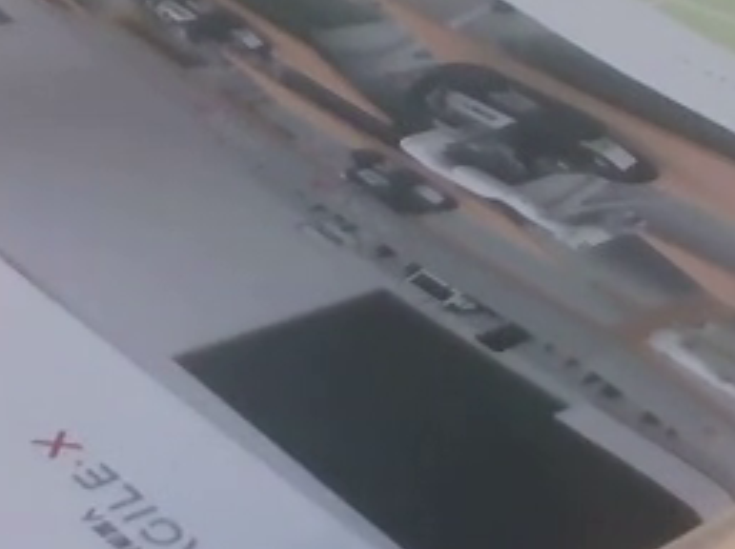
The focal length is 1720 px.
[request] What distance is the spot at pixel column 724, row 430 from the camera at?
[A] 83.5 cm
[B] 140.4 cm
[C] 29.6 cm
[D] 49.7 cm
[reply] C
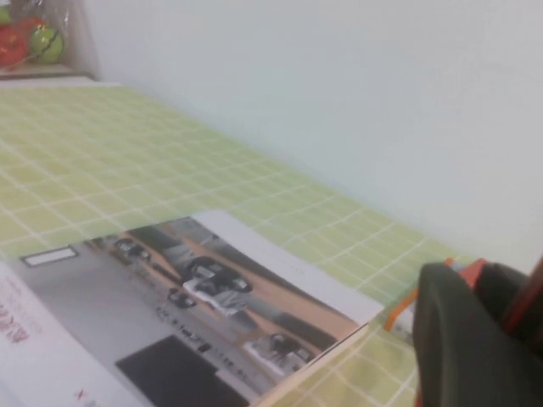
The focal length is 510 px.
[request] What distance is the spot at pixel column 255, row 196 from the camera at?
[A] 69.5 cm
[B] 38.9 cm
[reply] A
